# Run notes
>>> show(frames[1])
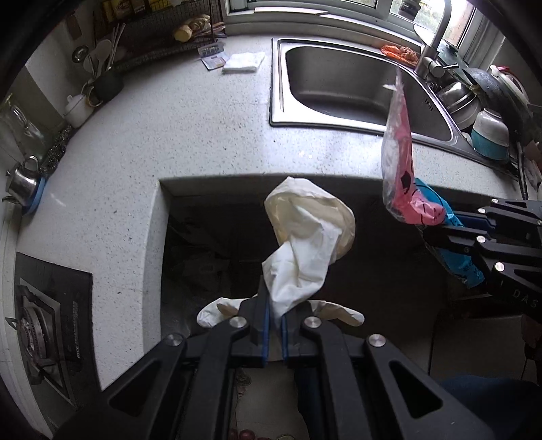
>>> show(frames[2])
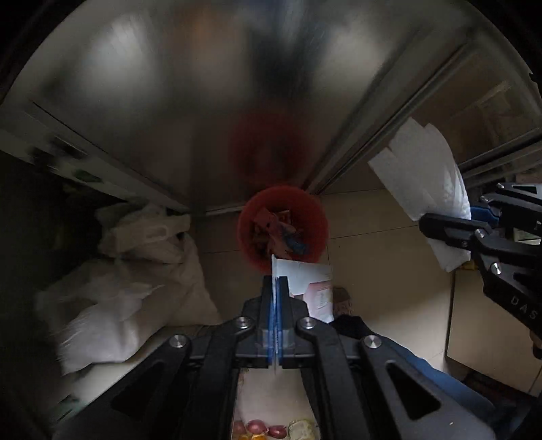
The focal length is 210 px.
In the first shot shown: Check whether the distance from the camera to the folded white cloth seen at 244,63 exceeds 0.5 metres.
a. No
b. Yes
a.
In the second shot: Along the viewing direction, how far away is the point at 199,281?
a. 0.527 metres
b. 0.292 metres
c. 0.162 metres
a.
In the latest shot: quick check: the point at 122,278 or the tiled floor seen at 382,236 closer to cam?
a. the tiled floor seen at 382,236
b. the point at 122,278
b.
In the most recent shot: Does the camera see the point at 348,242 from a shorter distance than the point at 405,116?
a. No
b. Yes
a.
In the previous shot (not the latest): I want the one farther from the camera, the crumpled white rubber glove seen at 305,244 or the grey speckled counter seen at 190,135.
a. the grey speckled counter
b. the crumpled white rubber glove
a.
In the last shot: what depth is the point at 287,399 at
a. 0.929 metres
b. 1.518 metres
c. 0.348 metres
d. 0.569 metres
d.
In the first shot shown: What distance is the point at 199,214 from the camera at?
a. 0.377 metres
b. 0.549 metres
a.
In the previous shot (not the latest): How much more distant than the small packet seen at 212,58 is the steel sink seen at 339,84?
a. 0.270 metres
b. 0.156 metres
b.
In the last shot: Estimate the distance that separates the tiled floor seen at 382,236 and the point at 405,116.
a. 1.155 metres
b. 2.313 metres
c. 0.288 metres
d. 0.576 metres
d.
